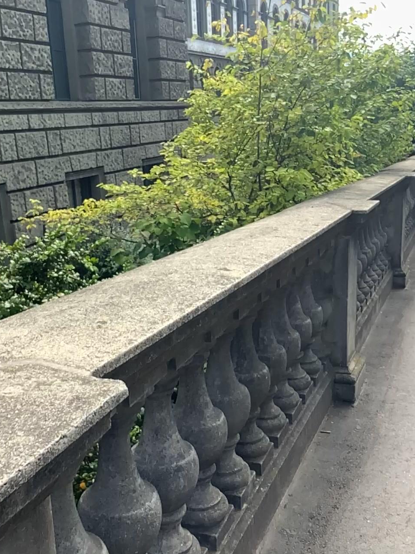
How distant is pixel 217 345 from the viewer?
7.16 ft

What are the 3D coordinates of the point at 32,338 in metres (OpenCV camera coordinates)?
(-0.30, 0.10, 1.16)

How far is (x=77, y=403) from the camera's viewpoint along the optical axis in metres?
0.92

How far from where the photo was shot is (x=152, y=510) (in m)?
1.57

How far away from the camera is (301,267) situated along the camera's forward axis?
315 cm

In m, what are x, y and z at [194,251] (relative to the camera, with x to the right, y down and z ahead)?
(-0.04, -0.08, 2.11)

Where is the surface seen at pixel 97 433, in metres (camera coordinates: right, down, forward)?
(-0.16, 0.22, 0.96)

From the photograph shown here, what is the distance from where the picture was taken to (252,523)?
91.2 inches

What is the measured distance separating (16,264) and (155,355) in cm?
150

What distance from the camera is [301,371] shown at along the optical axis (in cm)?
325

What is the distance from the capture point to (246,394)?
8.03 feet

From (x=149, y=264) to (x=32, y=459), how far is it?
3.76 ft

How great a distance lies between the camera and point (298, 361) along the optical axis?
3217 millimetres

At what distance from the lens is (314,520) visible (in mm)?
2576
